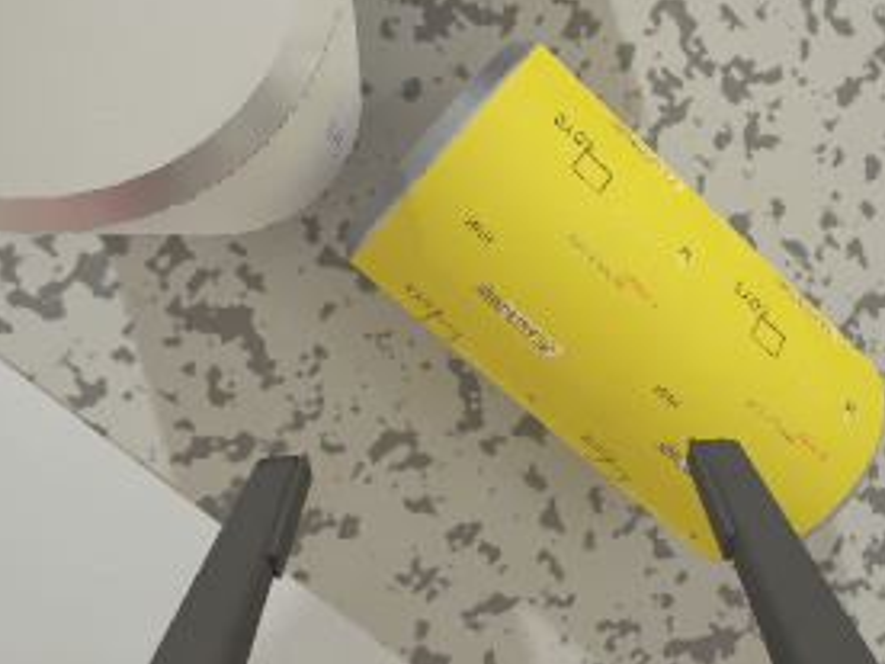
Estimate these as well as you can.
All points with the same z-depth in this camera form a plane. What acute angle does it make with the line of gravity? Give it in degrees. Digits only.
81
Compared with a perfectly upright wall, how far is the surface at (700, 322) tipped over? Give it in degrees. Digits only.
81
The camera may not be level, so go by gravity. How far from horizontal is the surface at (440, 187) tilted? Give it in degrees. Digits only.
17
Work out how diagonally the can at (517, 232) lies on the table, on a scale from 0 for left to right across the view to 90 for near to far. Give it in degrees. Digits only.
41
